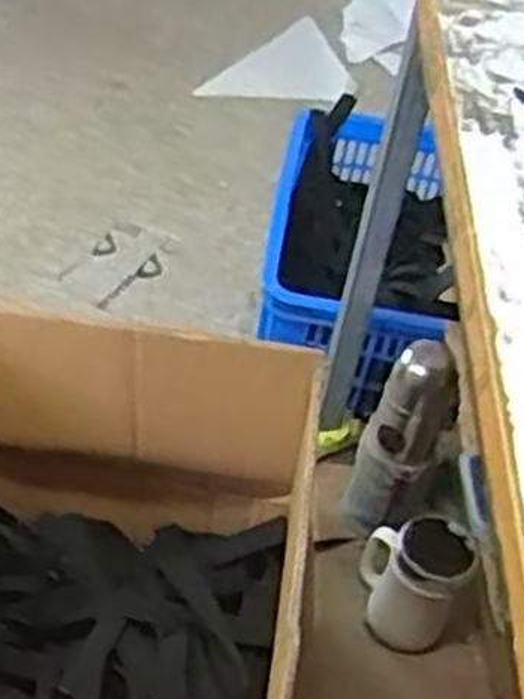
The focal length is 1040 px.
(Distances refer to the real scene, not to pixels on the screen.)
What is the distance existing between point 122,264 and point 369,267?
676 mm

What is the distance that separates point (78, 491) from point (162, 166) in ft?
3.206

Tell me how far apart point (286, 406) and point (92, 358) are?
16.5 cm

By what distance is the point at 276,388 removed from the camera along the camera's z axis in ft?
2.730

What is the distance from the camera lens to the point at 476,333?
52.6cm

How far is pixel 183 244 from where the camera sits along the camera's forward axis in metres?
1.706

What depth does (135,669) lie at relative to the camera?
2.967ft

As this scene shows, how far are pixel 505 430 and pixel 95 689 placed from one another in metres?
0.561

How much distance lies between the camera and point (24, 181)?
1825 mm

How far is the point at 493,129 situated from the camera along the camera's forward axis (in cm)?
66.5

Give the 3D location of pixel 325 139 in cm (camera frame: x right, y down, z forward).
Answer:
(8.8, -29.6, 153.6)

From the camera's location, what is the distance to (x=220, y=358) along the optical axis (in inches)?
32.86

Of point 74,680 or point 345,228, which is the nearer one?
point 74,680

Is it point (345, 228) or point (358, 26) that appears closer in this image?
point (345, 228)

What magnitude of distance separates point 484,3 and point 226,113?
130.3 cm

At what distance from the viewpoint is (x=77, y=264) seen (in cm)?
166.5

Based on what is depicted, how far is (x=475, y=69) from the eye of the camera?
709 millimetres

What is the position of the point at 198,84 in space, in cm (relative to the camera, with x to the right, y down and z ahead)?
(-12.6, -50.8, 206.3)

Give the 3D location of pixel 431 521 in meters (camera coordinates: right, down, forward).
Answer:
(0.159, 0.163, 0.990)

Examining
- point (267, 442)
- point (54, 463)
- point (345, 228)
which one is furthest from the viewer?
point (345, 228)

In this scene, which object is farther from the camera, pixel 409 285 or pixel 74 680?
pixel 409 285

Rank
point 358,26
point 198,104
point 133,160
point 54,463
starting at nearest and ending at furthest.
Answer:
point 54,463, point 133,160, point 198,104, point 358,26

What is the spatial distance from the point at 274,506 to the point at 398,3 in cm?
161.7
